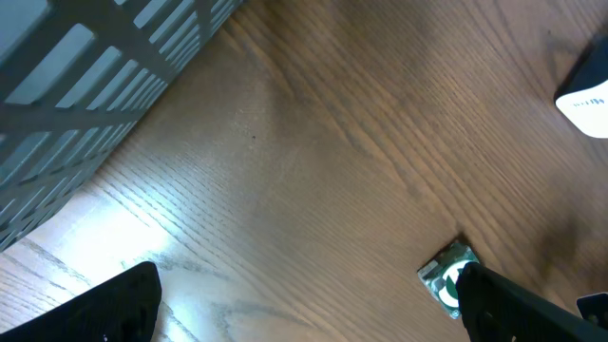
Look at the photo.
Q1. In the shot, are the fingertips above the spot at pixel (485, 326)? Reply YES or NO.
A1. YES.

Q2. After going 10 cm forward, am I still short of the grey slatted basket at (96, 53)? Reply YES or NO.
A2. NO.

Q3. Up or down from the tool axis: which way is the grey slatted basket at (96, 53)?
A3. up

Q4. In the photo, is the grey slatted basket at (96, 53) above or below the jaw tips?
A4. Above.

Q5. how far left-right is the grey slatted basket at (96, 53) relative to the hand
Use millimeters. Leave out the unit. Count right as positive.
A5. -75

